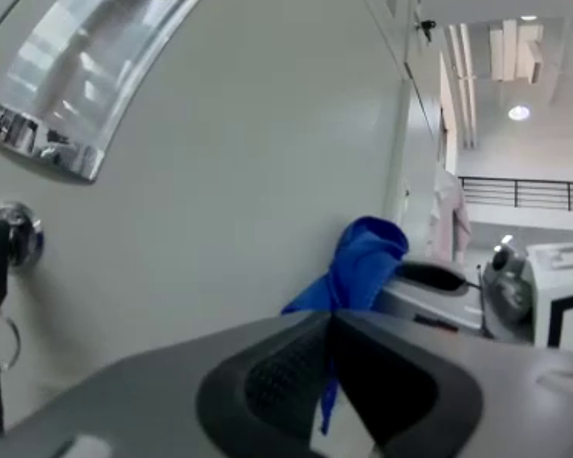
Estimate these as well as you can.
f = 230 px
closer one? the cloth @ (354, 262) / pixel (473, 97)
cloth @ (354, 262)
Where along the depth axis is pixel (154, 19), counting from the camera? I need it in centimeters. Leave out the unit.
6.4
Pixel (532, 215) — depth? I need it in centimeters. Leave out the unit.
359.1
farther from camera: pixel (364, 23) or pixel (512, 185)?
pixel (512, 185)
How much distance separates the camera from pixel (452, 215)? I need it in centimeters. Leave out the unit.
102.6
From this vantage point, how far off is pixel (453, 183)? I need it in centimeters. Leave out the unit.
100.3
